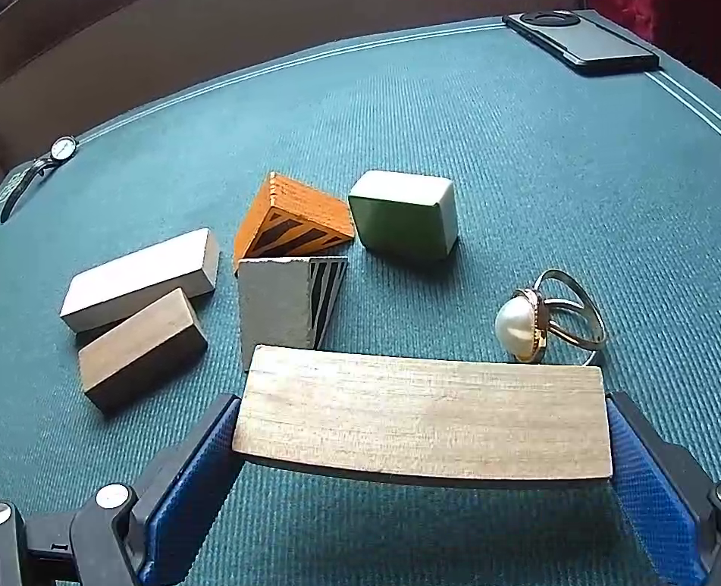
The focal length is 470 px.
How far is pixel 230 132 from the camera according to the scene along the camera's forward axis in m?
0.337

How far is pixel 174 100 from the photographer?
17.70 inches

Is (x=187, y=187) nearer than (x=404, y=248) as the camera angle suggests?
No

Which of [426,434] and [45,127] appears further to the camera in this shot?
[45,127]

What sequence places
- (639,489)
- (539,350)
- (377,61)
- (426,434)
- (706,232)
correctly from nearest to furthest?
(639,489) → (426,434) → (539,350) → (706,232) → (377,61)

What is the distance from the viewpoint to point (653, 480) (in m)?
0.073

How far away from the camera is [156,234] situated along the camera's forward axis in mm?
262

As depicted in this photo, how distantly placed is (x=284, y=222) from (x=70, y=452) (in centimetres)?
14.2

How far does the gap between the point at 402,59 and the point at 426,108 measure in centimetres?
11.1

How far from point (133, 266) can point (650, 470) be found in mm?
226

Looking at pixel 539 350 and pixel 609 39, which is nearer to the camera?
pixel 539 350

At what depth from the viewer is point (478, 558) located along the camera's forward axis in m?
0.111

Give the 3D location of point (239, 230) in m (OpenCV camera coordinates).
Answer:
(-0.062, -0.030, 0.228)

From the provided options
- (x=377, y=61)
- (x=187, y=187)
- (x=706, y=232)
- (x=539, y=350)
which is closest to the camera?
(x=539, y=350)

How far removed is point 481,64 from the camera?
32.7cm

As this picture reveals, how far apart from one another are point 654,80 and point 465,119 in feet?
0.510

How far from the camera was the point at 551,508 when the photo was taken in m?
0.114

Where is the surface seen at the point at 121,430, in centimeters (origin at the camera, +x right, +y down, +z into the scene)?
(-10.0, 5.7, 17.0)

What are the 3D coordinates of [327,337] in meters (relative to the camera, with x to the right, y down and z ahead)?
(-0.013, 0.017, 0.177)

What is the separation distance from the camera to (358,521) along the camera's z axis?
0.127m

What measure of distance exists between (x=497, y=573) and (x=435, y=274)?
0.379ft

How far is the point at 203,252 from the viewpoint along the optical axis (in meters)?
0.207

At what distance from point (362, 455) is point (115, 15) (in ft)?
2.412
